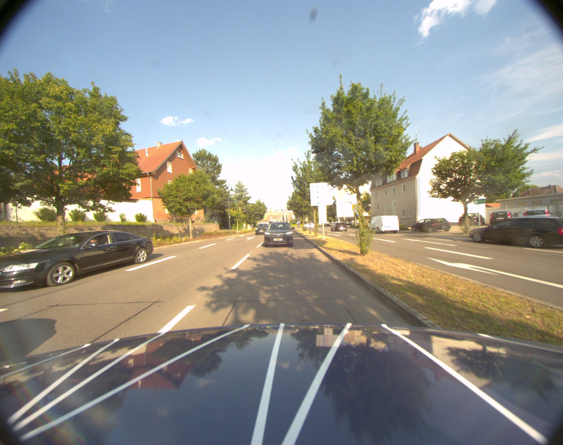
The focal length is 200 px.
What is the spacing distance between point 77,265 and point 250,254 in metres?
6.41

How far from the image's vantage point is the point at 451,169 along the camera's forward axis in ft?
52.8

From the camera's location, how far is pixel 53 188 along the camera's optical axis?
9466 mm

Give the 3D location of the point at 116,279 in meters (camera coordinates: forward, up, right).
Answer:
(6.40, -1.77, -5.37)

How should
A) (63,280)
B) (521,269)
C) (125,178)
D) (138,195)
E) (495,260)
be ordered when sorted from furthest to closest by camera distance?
(138,195), (125,178), (495,260), (521,269), (63,280)

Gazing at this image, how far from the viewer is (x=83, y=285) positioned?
589 cm

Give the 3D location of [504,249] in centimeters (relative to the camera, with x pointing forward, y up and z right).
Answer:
(934, -119, 1047)

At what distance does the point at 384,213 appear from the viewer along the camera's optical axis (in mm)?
35706

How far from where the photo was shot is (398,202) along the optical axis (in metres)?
30.8

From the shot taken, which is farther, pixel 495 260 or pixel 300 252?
pixel 300 252

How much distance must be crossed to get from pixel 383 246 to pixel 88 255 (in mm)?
13214

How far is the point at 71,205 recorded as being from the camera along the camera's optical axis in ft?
33.8

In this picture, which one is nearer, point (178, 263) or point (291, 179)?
point (178, 263)

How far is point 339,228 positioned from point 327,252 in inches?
817

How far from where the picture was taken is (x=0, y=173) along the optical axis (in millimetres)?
7524

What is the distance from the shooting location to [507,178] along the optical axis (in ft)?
43.5

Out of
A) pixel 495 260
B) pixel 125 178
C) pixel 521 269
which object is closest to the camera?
pixel 521 269

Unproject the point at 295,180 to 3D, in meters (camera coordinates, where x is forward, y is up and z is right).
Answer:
(20.14, 4.51, 1.37)

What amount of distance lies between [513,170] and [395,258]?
1325 cm

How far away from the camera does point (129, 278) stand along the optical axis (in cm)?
653

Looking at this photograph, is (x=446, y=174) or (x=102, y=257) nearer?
(x=102, y=257)

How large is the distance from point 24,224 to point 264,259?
1946 cm

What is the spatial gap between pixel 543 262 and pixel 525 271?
6.52 ft
